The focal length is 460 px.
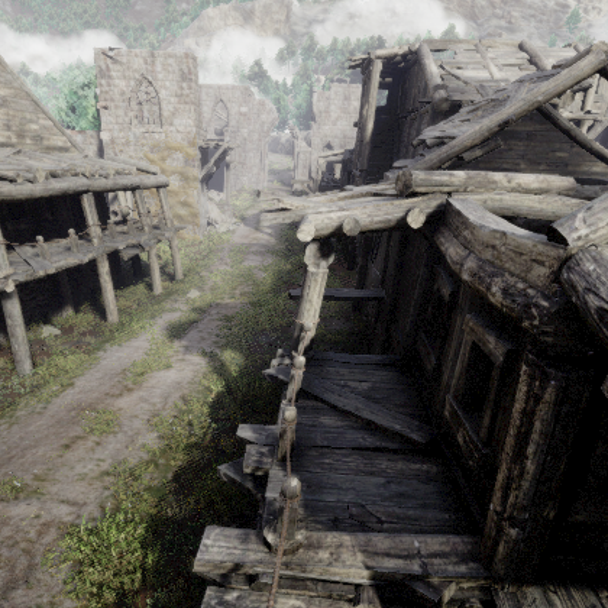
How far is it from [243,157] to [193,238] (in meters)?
24.8

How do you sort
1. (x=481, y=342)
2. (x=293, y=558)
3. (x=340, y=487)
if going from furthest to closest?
(x=340, y=487) → (x=481, y=342) → (x=293, y=558)

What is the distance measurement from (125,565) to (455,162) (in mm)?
11900

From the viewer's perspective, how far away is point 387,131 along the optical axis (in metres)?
29.0

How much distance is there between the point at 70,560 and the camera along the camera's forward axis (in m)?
6.33

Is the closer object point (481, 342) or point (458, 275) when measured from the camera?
point (481, 342)

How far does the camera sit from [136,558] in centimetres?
648

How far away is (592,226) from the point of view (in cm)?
393

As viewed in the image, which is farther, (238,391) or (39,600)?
(238,391)

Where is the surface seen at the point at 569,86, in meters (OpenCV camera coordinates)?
(6.35, -5.16, 12.01)

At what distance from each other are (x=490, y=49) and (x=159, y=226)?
17368mm

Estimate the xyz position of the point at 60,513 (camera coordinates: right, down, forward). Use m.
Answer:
(-4.07, 3.49, 7.24)

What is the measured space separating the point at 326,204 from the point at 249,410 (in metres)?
5.17

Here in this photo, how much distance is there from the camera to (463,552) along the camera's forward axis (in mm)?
4496

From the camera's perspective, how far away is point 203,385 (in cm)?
1206

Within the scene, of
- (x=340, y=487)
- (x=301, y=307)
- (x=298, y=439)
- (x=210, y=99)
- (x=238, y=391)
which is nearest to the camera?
(x=340, y=487)

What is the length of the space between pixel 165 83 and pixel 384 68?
13.3m

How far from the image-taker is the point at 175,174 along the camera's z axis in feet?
103

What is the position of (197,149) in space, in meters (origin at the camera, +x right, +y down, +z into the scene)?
(-7.17, -10.12, 31.73)

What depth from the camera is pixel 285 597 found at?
425 centimetres

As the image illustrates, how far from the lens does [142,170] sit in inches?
866

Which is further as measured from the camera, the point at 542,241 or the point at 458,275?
the point at 458,275

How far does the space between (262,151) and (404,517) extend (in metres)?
53.3
